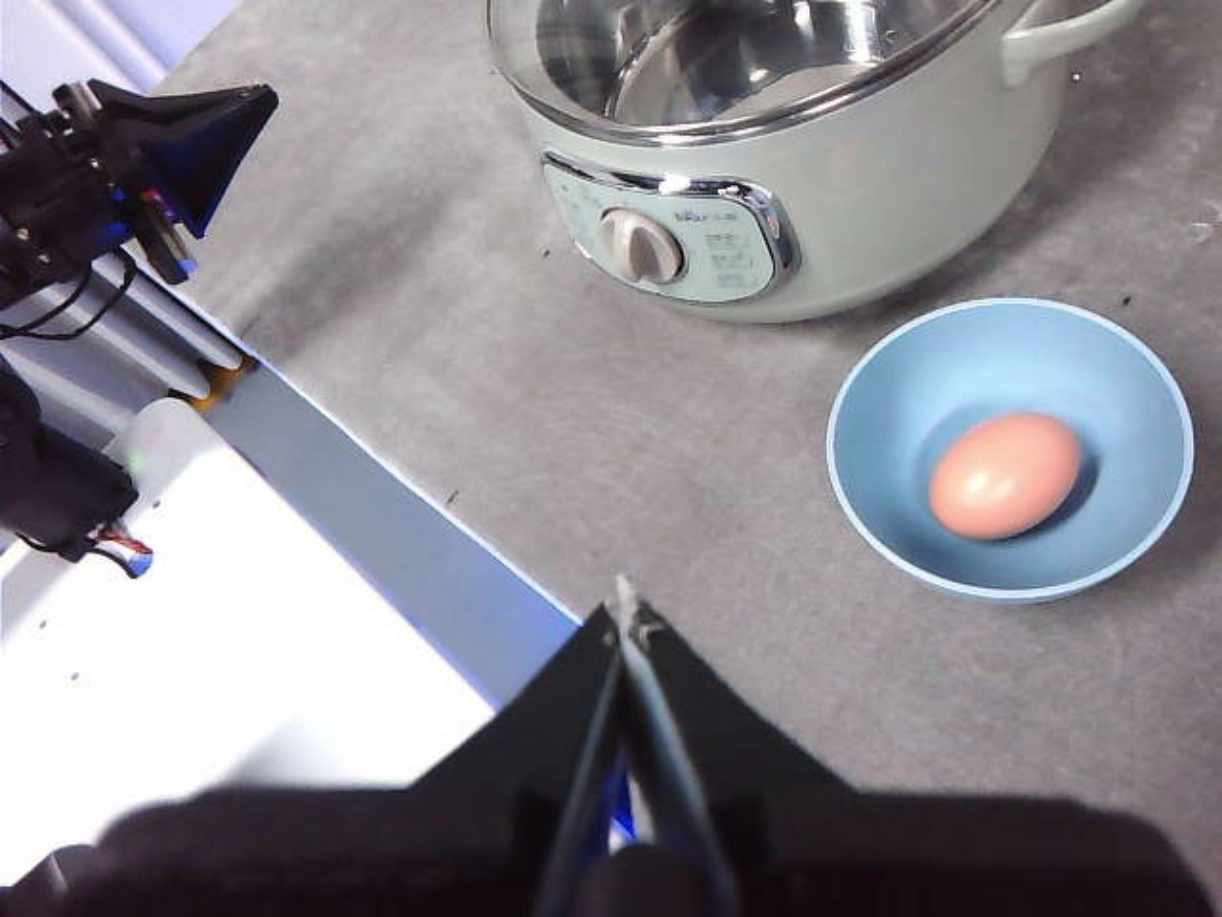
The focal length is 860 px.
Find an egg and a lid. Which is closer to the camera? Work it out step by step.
Egg: pixel (1007, 472), depth ≈ 32.1 cm
Lid: pixel (634, 71), depth ≈ 46.4 cm
Compare the depths: 32.1 < 46.4
Answer: egg
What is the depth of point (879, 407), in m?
0.350
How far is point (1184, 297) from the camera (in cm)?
36.8
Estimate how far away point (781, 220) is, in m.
0.338
